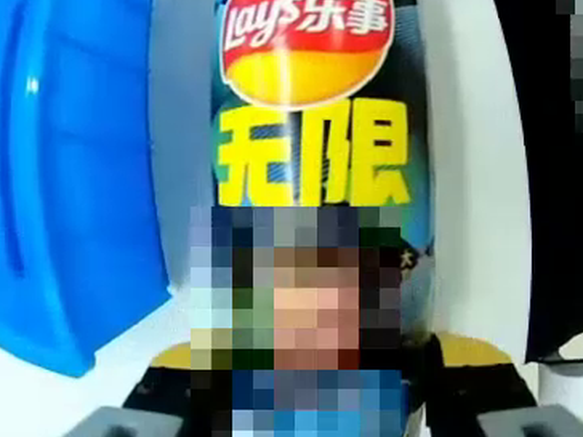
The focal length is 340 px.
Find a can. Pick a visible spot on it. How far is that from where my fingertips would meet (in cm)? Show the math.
Where the fingertips would meet: pixel (323, 307), depth ≈ 12.4 cm
Can: pixel (321, 95), depth ≈ 6.8 cm
Forward = object depth - fingertip depth = 6.8 - 12.4 = -5.6 cm
Right of the fingertips ≈ 0.1 cm
Down from the fingertips ≈ -6.7 cm
Distance = √(forward² + right² + down²) = √((-5.6)² + 0.1² + (-6.7)²) = 8.7 cm
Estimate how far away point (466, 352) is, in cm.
8.4
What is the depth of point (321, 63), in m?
0.07
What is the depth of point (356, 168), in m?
0.07
